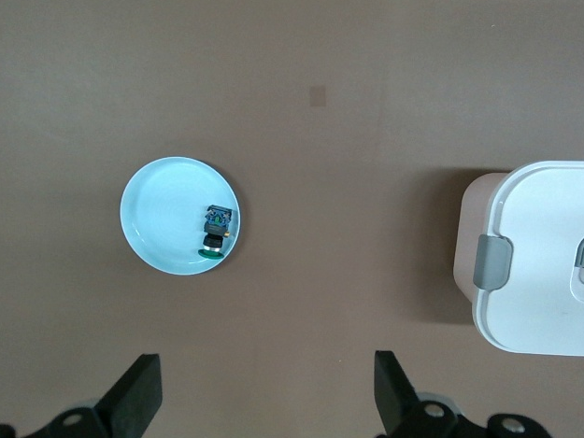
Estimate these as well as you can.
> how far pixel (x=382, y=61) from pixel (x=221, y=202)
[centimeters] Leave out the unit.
31.5
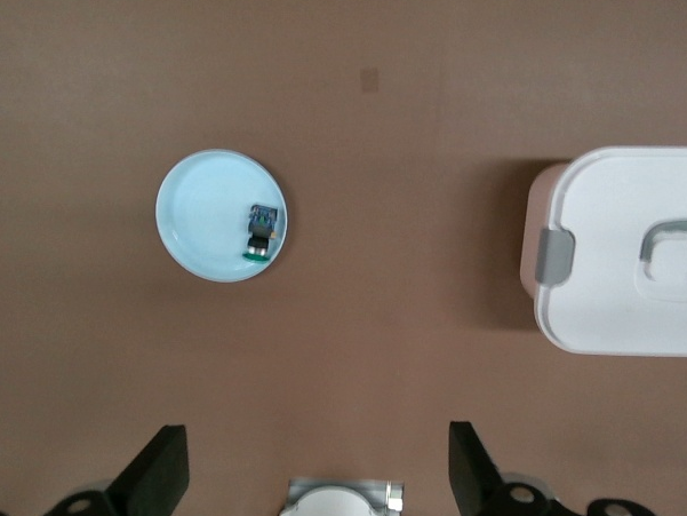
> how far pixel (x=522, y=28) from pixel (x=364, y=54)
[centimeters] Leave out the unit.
20.7
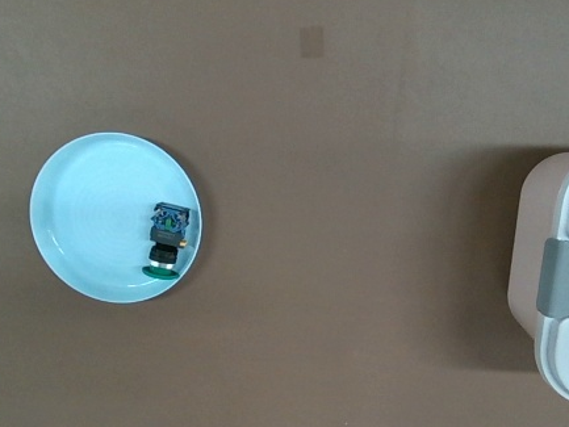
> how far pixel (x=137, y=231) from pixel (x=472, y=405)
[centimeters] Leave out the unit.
44.1
